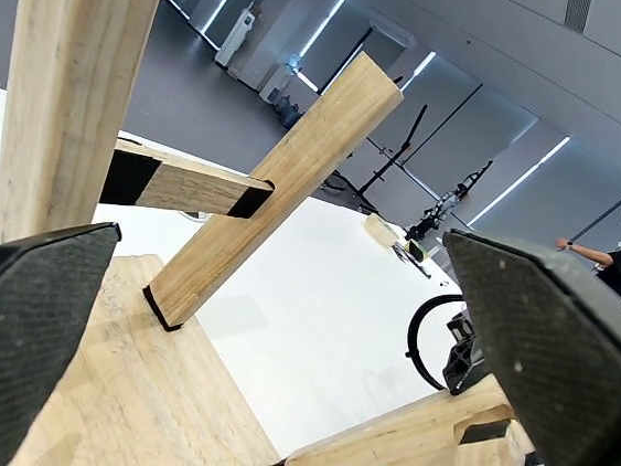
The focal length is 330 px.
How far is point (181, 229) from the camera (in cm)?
37.4
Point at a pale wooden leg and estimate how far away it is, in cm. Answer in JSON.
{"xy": [362, 96], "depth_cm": 18.9}
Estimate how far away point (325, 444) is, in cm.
22.2
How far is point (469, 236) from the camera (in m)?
0.09
